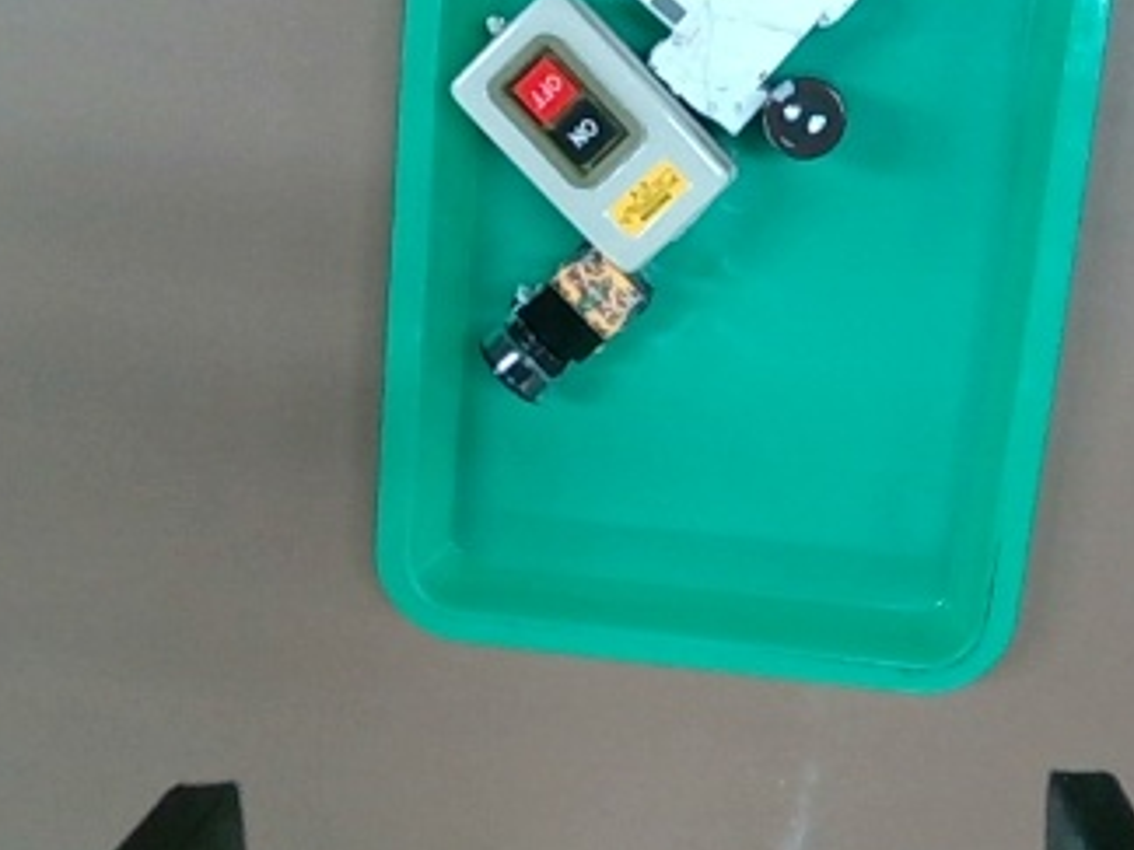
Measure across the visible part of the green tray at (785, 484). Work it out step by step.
True span ≈ 26.1 cm
Opposite edges: (396, 214), (1067, 288)
Span in pixels = √((1067 - 396)² + (288 - 214)²) = 675 px
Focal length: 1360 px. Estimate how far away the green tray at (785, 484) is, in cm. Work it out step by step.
Distance = focal length · true span / span in pixels = 1360 · 26.1 / 675 = 52.6 cm
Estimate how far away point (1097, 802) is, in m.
0.138
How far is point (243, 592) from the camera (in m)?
0.595
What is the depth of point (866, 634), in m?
0.572
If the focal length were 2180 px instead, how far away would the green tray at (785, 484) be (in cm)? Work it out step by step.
Distance = focal length · true span / span in pixels = 2180 · 26.1 / 675 = 84.3 cm
